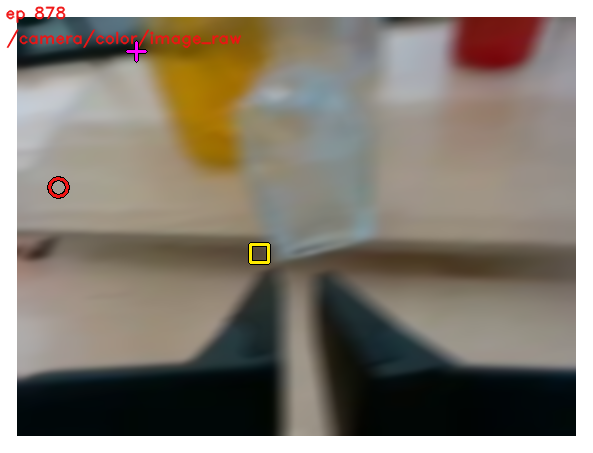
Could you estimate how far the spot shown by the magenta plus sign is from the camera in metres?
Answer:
Close to 0.453 m.
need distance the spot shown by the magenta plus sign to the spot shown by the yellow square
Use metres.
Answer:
I'd say 0.348 m.
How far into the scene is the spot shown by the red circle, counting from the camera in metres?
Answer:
Looks like 0.269 m.
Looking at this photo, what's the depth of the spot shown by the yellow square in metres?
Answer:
The depth is 0.266 m.
